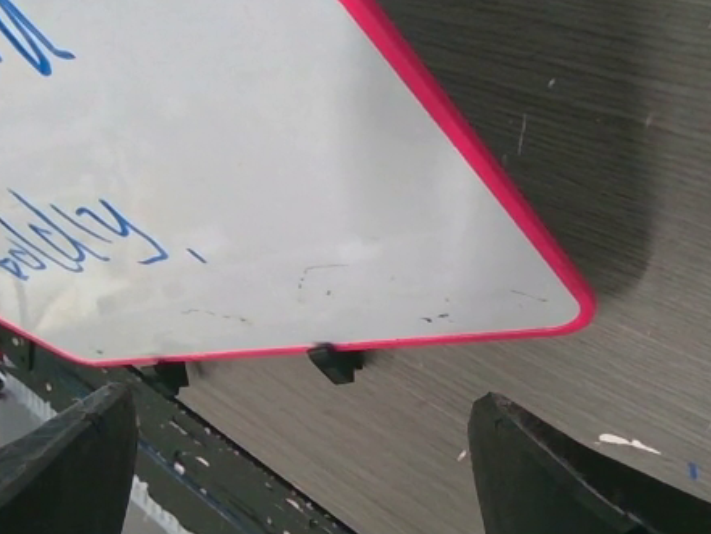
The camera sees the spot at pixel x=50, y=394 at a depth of 63.4 cm.
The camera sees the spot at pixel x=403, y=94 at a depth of 20.2 cm.
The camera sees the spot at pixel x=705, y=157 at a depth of 28.2 cm.
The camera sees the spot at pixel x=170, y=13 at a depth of 19.7 cm.
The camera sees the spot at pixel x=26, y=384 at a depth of 66.4 cm.
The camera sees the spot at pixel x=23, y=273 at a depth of 40.4 cm.
